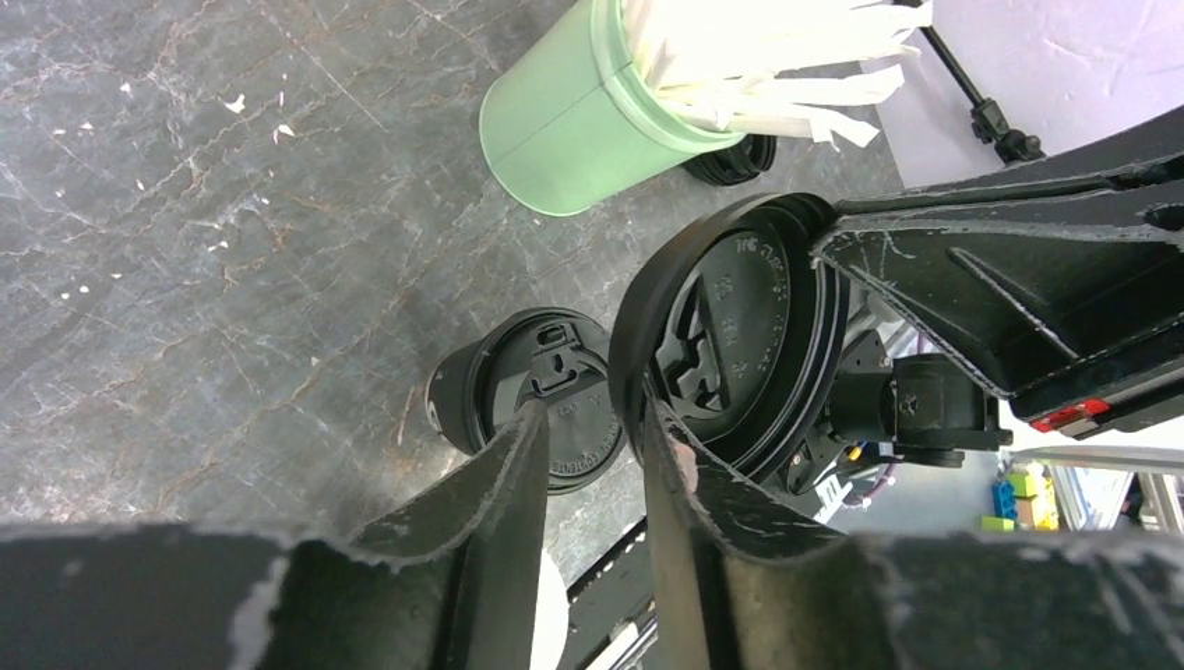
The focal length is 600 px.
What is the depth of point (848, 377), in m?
0.555
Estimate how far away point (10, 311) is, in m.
0.263
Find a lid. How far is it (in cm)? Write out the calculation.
Location: (549, 355)
Opposite edges: (534, 310), (561, 492)
Size in the image = sqrt((561 - 534)^2 + (492 - 310)^2) = 184 px
Actual size: about 8.5 cm
Depth = focal length * actual size / size in the image = 600 * 8.5 / 184 = 27.7 cm
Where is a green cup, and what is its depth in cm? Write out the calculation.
Location: (581, 136)
Opposite edges: (525, 54), (641, 181)
Size in the image = sqrt((641 - 525)^2 + (181 - 54)^2) = 172 px
Actual size: about 9.7 cm
Depth = focal length * actual size / size in the image = 600 * 9.7 / 172 = 33.8 cm
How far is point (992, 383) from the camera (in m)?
0.187
